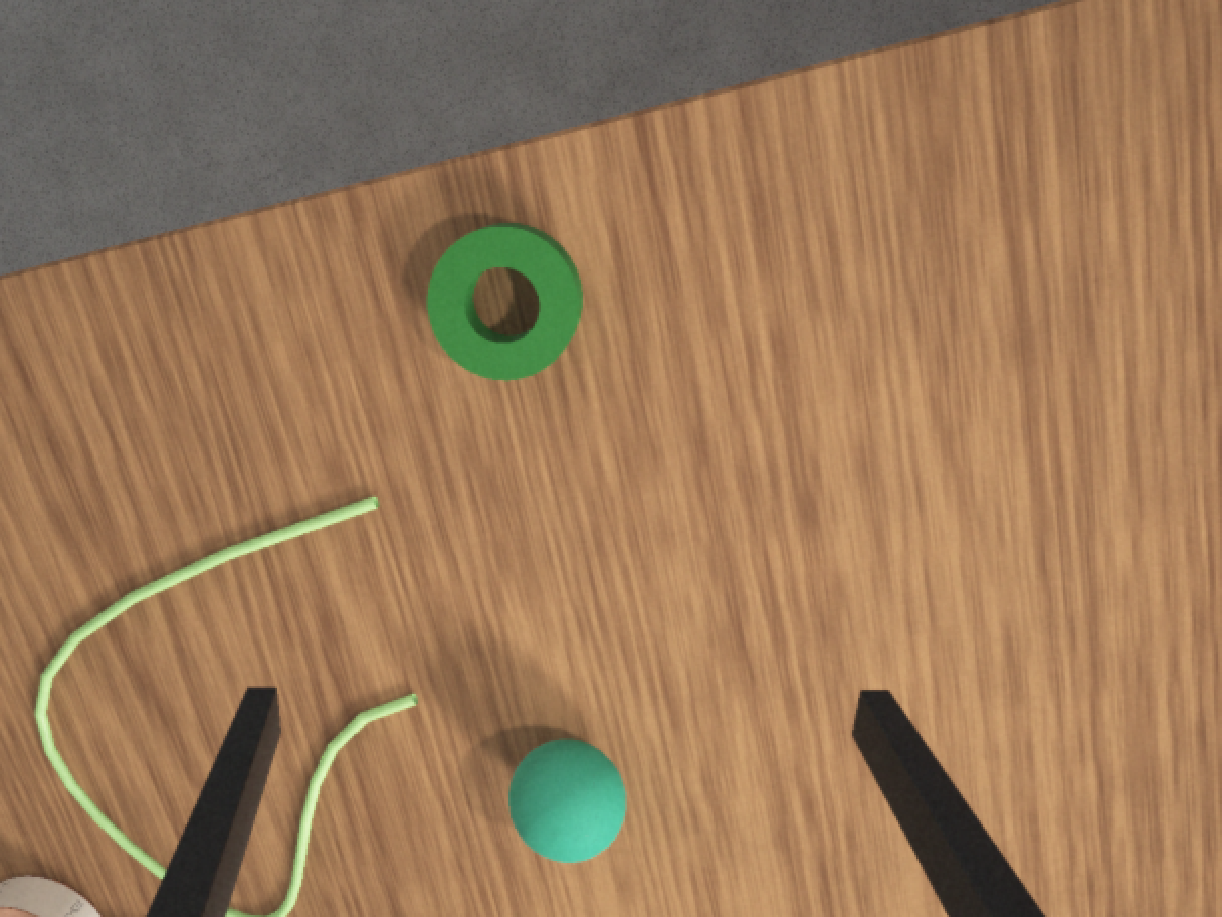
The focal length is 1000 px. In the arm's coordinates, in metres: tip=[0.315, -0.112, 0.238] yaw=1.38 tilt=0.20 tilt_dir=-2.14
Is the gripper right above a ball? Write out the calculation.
Ball: pixel (567, 801)
Spot straight below the gripper: (641, 360)
Gap right in the image: about -0.018 m
Gap up in the image: about -0.195 m
Image right, in the arm's axes = (cos(yaw), sin(yaw)) = (cos(1.38), sin(1.38)) = (0.190, 0.982)
Image up, in the arm's axes = (-sin(yaw), cos(yaw)) = (-0.982, 0.190)
Move = gap right * image right + gap up * image up = -0.018 * (0.190, 0.982) + (-0.195) * (-0.982, 0.190) = (0.188, -0.055) m
Target = tip + move = (0.315, -0.112) + (0.188, -0.055) = (0.503, -0.167) m
Length of the move = sqrt(0.188^2 + (-0.055)^2) = 0.196 m
Lined up (within 0.02 m)? 0.196 >= 0.02, so no
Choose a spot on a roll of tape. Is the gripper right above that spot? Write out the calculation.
Roll of tape: pixel (463, 316)
Spot straight below the gripper: (641, 360)
Gap right in the image: about -0.075 m
Gap up in the image: about 0.018 m
Image right, in the arm's axes = (cos(yaw), sin(yaw)) = (cos(1.38), sin(1.38)) = (0.190, 0.982)
Image up, in the arm's axes = (-sin(yaw), cos(yaw)) = (-0.982, 0.190)
Move = gap right * image right + gap up * image up = -0.075 * (0.190, 0.982) + 0.018 * (-0.982, 0.190) = (-0.032, -0.070) m
Target = tip + move = (0.315, -0.112) + (-0.032, -0.070) = (0.283, -0.182) m
Length of the move = sqrt((-0.032)^2 + (-0.070)^2) = 0.077 m
Lined up (within 0.02 m)? 0.077 >= 0.02, so no
